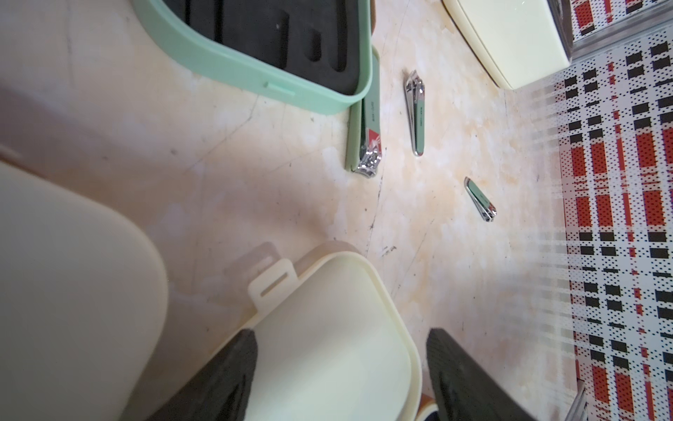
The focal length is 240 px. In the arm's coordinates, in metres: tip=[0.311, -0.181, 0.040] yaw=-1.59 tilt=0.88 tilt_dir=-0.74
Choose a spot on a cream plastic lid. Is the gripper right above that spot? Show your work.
Cream plastic lid: at (328, 288)
Going straight down, the gripper lands at: (311, 327)
Gap right in the picture ≈ 0.009 m
Gap up in the picture ≈ 0.016 m
Picture right, in the arm's axes = (cos(yaw), sin(yaw)) = (cos(-1.59), sin(-1.59)) = (-0.019, -1.000)
Picture up, in the arm's axes = (-sin(yaw), cos(yaw)) = (1.000, -0.019)
Move = gap right * picture right + gap up * picture up = 0.009 * (-0.019, -1.000) + 0.016 * (1.000, -0.019) = (0.016, -0.009) m
Goal = tip + move = (0.311, -0.181) + (0.016, -0.009) = (0.327, -0.190) m
Distance to move = sqrt(0.016^2 + (-0.009)^2) = 0.018 m
Lined up (within 0.02 m)? 0.018 < 0.02, so yes
